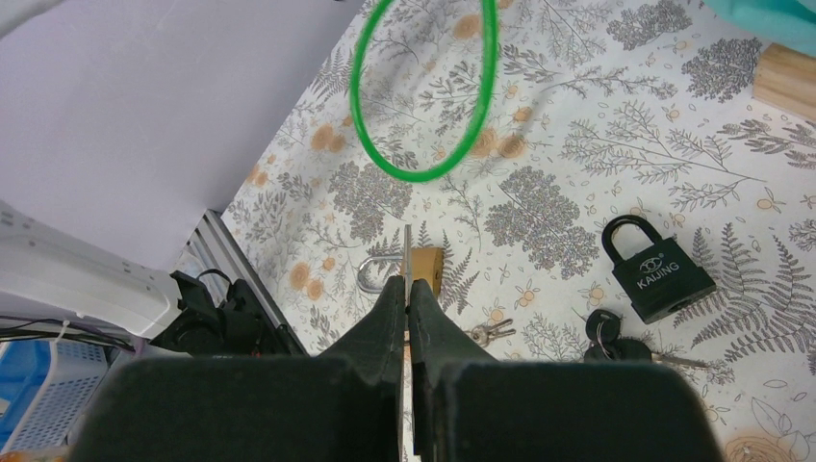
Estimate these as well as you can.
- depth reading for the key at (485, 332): 404 mm.
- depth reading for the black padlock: 312 mm.
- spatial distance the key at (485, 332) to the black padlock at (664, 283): 161 mm.
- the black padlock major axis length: 86 mm.
